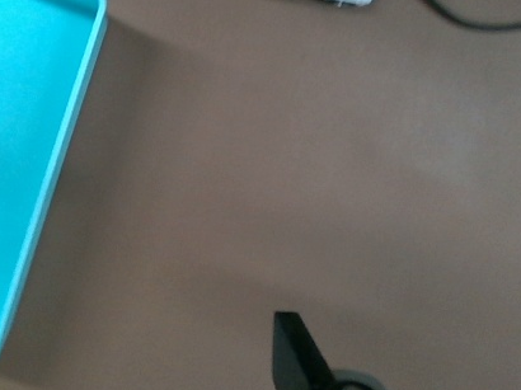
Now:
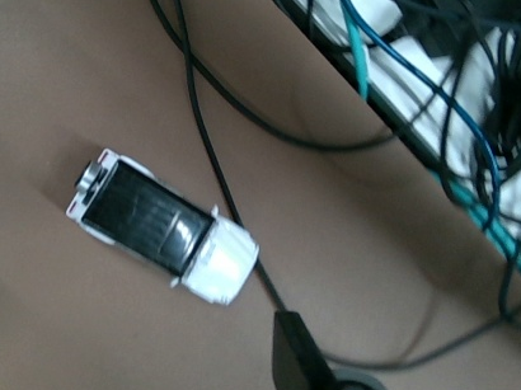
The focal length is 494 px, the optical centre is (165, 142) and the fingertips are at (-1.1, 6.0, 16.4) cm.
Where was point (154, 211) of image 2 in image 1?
out of view
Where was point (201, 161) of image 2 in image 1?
out of view
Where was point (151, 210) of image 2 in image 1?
out of view
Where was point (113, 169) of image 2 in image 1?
out of view
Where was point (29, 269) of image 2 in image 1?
[205, 32]
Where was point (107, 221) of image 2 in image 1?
out of view
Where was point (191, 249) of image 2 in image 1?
out of view
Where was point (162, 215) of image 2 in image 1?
out of view
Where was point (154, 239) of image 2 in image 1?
out of view
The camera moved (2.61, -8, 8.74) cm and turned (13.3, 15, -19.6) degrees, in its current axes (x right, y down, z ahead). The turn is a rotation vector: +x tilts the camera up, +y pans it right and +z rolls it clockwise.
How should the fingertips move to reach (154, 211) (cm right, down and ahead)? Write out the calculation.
Same point in image 1: out of view, so can't triangulate
Depth ≈ 28.1 cm
Right of the camera = (x - centre x) · depth / focal length = (154 - 165) · 28.1 / 494 = -0.6 cm
Down from the camera = (y - centre y) · depth / focal length = (211 - 142) · 28.1 / 494 = 3.9 cm
From the fingertips = (right, down, depth) - fingertips = (-0.6, 3.9, 28.1) - (-1.1, 6.0, 16.4) = (0.5, -2.1, 11.7) cm
Between the fingers? no
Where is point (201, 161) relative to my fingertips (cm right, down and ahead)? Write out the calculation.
Same point in image 1: out of view, so can't triangulate
Depth ≈ 33.4 cm
Right of the camera = (x - centre x) · depth / focal length = (201 - 165) · 33.4 / 494 = 2.4 cm
Down from the camera = (y - centre y) · depth / focal length = (161 - 142) · 33.4 / 494 = 1.3 cm
From the fingertips = (right, down, depth) - fingertips = (2.4, 1.3, 33.4) - (-1.1, 6.0, 16.4) = (3.5, -4.7, 17.0) cm
Between the fingers? no
